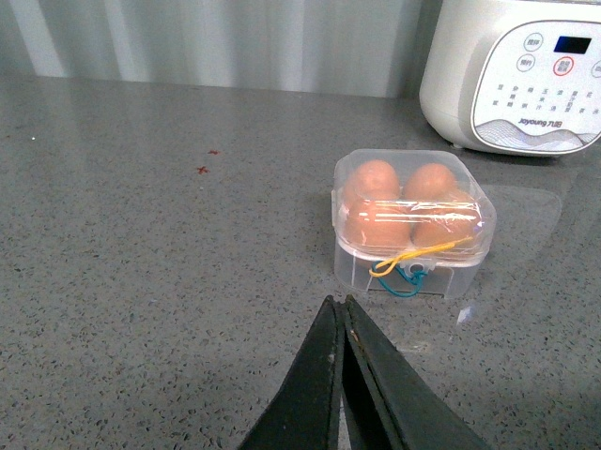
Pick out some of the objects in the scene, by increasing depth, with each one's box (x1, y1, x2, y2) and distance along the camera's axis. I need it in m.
- brown egg: [411, 188, 481, 248]; 0.222 m
- yellow rubber band: [369, 236, 473, 278]; 0.225 m
- clear plastic container: [331, 149, 496, 298]; 0.225 m
- brown egg: [344, 201, 410, 255]; 0.227 m
- blue rubber band: [372, 262, 427, 298]; 0.232 m
- brown egg: [343, 159, 401, 205]; 0.267 m
- brown egg: [403, 163, 456, 201]; 0.268 m
- white rice cooker: [420, 0, 601, 156]; 0.387 m

